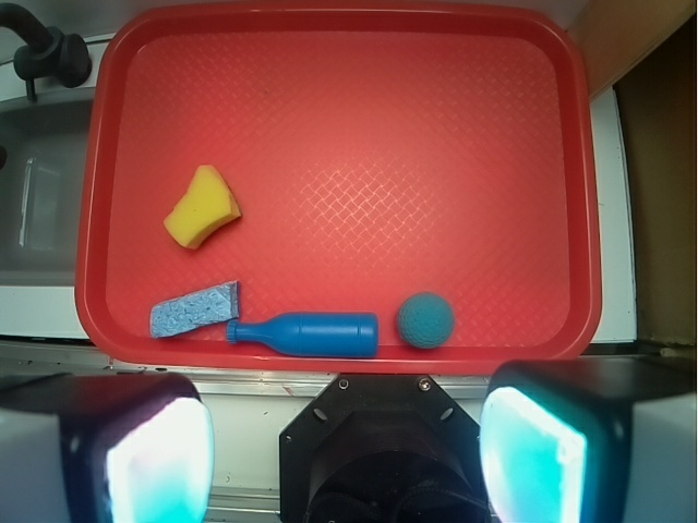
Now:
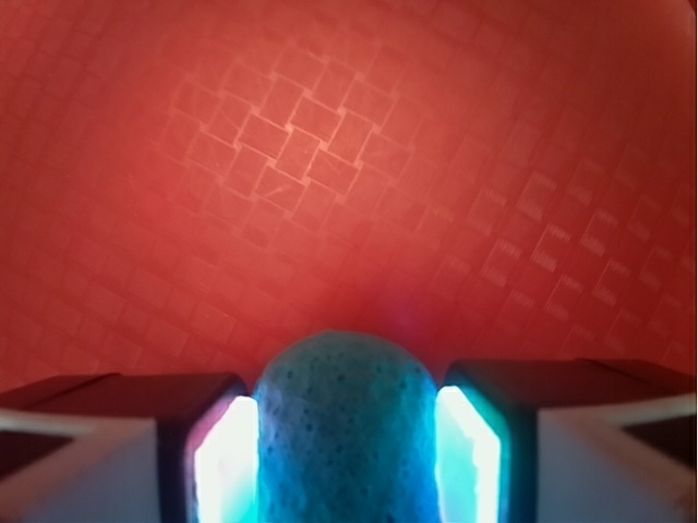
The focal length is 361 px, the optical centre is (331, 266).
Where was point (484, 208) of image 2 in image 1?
[464, 271]
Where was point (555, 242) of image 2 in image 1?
[481, 286]
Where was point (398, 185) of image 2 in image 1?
[443, 257]
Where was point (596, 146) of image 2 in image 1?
[500, 264]
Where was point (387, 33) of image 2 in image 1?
[453, 218]
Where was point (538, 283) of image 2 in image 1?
[473, 296]
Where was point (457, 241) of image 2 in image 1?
[455, 277]
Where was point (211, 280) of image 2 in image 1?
[386, 266]
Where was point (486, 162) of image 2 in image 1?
[468, 259]
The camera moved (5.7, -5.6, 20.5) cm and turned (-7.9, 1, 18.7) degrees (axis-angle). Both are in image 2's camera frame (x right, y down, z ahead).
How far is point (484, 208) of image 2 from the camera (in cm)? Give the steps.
Same point in image 1: (464, 271)
Lens distortion: small
Corrected for the turn = (464, 271) rotated by (7.9, -1, -18.7) degrees = (445, 179)
Parallax in x = 445 - 484 = -39 px
Pixels from centre = 445 - 331 = 114 px
Depth = (focal length · move right - pixels from centre · move ahead) / parallax = (361 · 5.7 - 114 · 20.5) / (-39) = (2057.7 - 2337) / (-39) = -279.3 / (-39) = 7.2 cm
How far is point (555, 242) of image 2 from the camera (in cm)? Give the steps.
Same point in image 1: (481, 286)
Lens distortion: too large to triangulate
Estimated depth ≈ 7.9 cm
